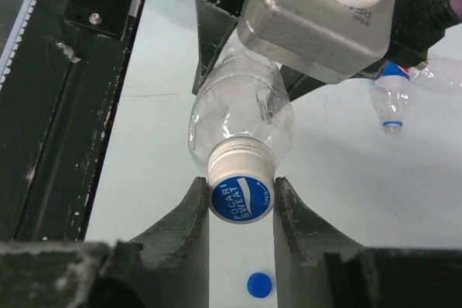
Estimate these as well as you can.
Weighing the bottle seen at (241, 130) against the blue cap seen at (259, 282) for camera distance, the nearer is the bottle.
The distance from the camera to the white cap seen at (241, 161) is 13.5 centimeters.
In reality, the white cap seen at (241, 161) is 2.6 centimeters wide.
